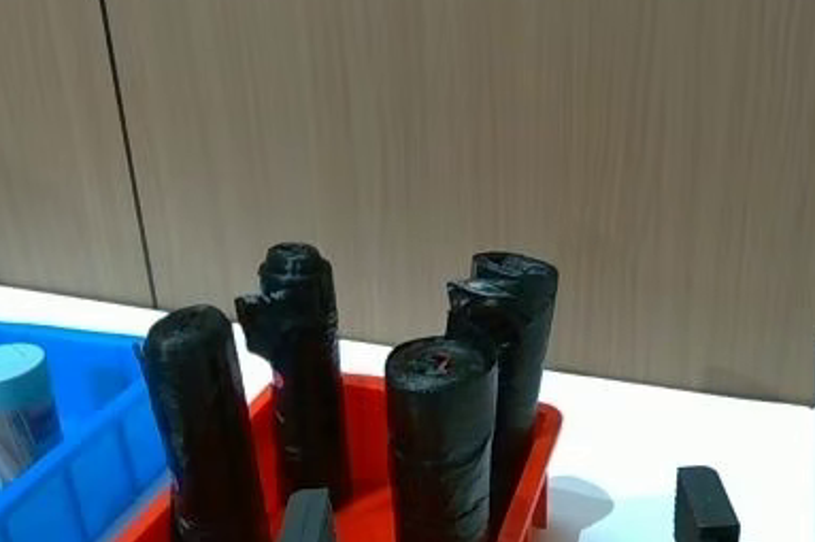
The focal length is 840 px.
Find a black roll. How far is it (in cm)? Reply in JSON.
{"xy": [439, 379], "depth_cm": 32.6}
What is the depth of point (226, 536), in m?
0.390
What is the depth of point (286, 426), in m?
0.476
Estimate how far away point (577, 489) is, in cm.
52.2
